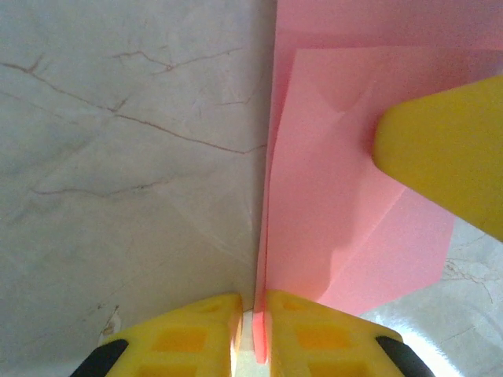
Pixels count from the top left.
Does the paper @ <324, 23> lie on the left-hand or right-hand side of the gripper?
right
distance left right from fingers to the pink sheet @ <351, 241> in inches?
1.3 inches to the right
remaining fingertip advance to the paper @ <324, 23> in inches?
0.6 inches
Tell me whether the hand should shift up or down, as the wrist camera sees it, to point at the paper @ <324, 23>.
up
camera view, up or down, to get the fingers pointed at the pink sheet @ <351, 241>
up
depth from camera for the pink sheet @ <351, 241>
Use inches.
4.0 inches
